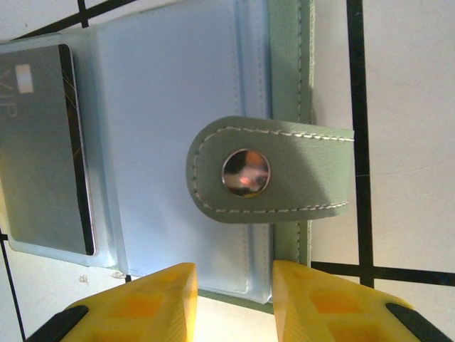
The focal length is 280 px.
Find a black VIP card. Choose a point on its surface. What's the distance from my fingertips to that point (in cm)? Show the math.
Where the fingertips would meet: pixel (233, 277), depth: about 9.3 cm
Black VIP card: pixel (43, 181), depth: about 12.1 cm
Forward = object depth - fingertip depth = 12.1 - 9.3 = 2.8 cm
Right of the fingertips: about -8.2 cm
Down from the fingertips: about -3.1 cm
Straight-line distance = sqrt(forward^2 + right^2 + down^2) = sqrt(2.8^2 + (-8.2)^2 + (-3.1)^2) = 9.2 cm
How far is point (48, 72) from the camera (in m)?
0.11
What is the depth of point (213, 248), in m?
0.10
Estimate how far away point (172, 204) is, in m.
0.10
